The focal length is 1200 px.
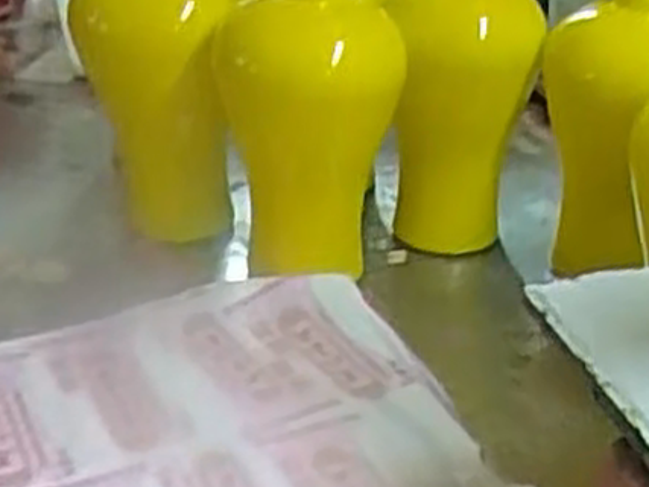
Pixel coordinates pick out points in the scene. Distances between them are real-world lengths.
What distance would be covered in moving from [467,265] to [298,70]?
0.184m

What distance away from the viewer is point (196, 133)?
2.482ft

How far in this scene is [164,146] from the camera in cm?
78.0

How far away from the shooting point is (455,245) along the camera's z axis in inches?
32.28

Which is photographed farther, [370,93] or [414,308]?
[414,308]

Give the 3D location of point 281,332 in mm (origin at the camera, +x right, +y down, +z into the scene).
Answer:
(-24, 51, 701)

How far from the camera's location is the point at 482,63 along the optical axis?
73.5 cm

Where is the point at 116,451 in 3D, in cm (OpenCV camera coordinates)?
(-10.2, 10.2, 60.7)

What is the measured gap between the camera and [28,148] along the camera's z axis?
0.955 metres

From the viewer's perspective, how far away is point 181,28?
2.447 feet

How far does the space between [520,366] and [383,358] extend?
8.0cm

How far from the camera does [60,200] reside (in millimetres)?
871

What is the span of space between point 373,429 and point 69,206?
0.328 metres

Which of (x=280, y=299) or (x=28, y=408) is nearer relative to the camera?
(x=28, y=408)

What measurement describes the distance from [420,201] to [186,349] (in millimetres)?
196

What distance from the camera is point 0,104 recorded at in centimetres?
102.8

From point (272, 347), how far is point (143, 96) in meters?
0.186

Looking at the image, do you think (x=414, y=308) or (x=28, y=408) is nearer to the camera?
(x=28, y=408)

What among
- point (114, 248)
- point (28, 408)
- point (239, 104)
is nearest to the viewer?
point (28, 408)

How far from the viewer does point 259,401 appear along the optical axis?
2.149 feet

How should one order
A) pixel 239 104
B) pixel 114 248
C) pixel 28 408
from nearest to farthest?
1. pixel 28 408
2. pixel 239 104
3. pixel 114 248

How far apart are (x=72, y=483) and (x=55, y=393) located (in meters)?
0.087

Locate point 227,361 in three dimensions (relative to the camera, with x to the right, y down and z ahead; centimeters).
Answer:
(-5.4, 6.6, 68.2)
